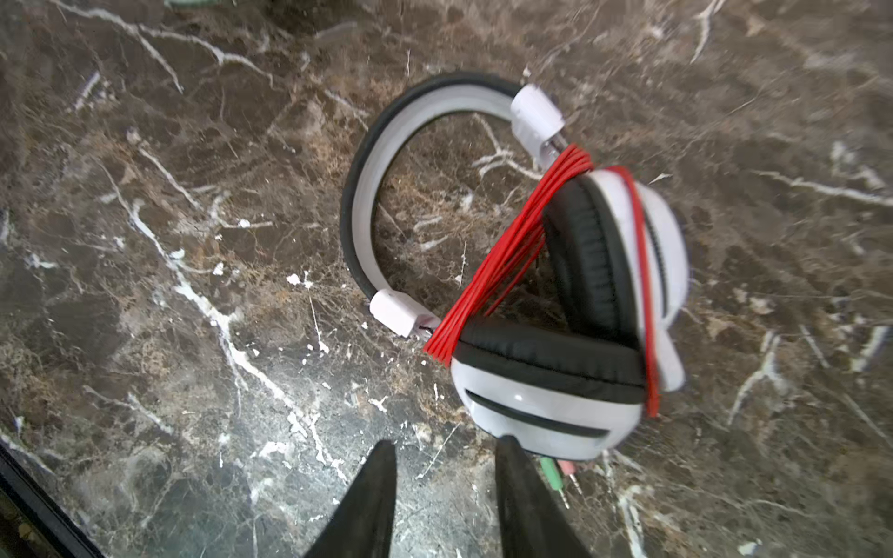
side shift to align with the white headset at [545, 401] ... 4.3 centimetres right
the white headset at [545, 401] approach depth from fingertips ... 3.2 centimetres
